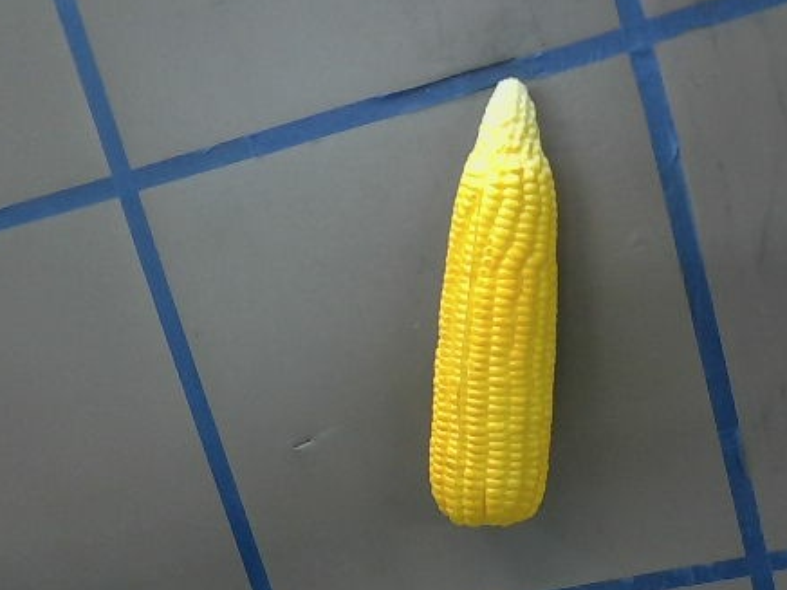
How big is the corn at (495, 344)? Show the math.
Actual span ≈ 18.1 cm
Edge pixels: (484, 524), (512, 81)
Apparent span = √((512 − 484)² + (524 − 81)²) = 444 px
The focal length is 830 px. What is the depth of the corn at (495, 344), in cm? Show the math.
Distance from the camera = focal length × actual span ÷ apparent span = 830 × 18.1 ÷ 444 = 33.8 cm
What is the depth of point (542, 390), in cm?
34.2
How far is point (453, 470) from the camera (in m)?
0.346
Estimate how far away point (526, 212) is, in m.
0.325
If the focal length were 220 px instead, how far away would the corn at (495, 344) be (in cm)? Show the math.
Distance from the camera = focal length × actual span ÷ apparent span = 220 × 18.1 ÷ 444 = 9.0 cm
